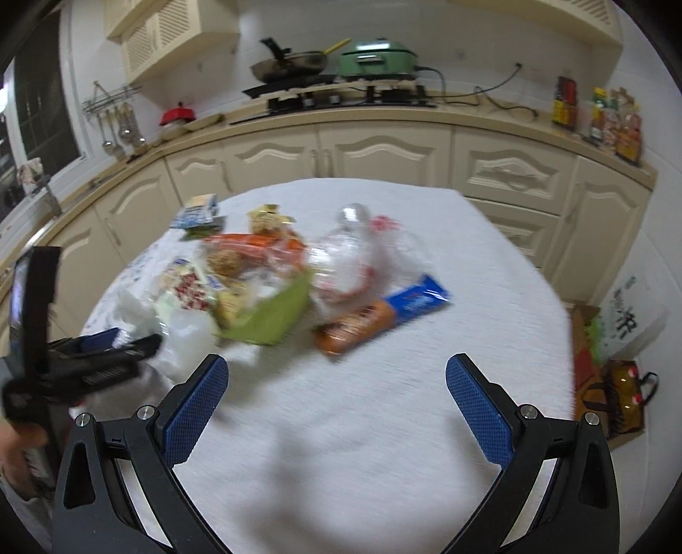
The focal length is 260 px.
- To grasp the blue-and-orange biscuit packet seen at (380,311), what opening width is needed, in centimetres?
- 2.2 centimetres
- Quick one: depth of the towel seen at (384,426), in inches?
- 5.6 inches
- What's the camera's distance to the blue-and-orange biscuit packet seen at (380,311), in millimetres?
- 190 millimetres
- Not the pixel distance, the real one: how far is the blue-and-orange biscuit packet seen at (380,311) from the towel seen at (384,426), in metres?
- 0.083 metres
